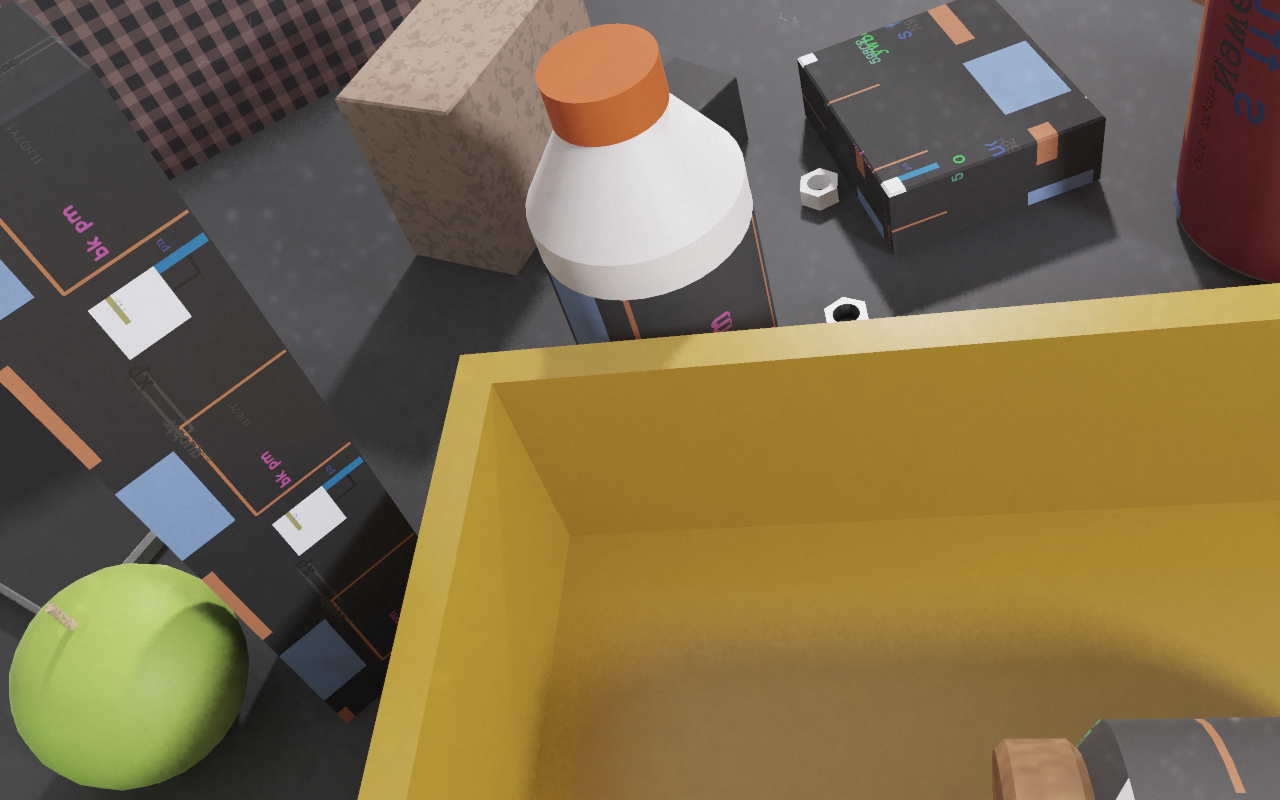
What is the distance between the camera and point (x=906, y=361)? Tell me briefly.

From the lens, point (x=906, y=361) is about 27.3 cm away.

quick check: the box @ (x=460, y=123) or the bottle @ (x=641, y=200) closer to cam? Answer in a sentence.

Of the box @ (x=460, y=123) and the bottle @ (x=641, y=200), the lower depth value goes to the bottle.

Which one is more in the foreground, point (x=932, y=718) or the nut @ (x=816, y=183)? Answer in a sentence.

Of point (x=932, y=718) and the nut @ (x=816, y=183), the one in front from the camera's view is point (x=932, y=718).

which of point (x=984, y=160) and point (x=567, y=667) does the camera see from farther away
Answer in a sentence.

Between point (x=984, y=160) and point (x=567, y=667), the greater distance from the camera belongs to point (x=984, y=160).

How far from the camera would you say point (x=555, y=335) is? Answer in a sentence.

Relative to the camera, point (x=555, y=335) sits at a depth of 40.4 cm.

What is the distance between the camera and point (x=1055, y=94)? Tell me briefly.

Point (x=1055, y=94) lies at roughly 38.2 cm from the camera.

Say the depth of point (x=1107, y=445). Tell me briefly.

Measured from the camera, point (x=1107, y=445) is 29.2 cm away.

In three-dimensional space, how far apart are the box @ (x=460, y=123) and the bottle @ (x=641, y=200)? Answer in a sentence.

Between the box @ (x=460, y=123) and the bottle @ (x=641, y=200), the distance is 11.7 cm.

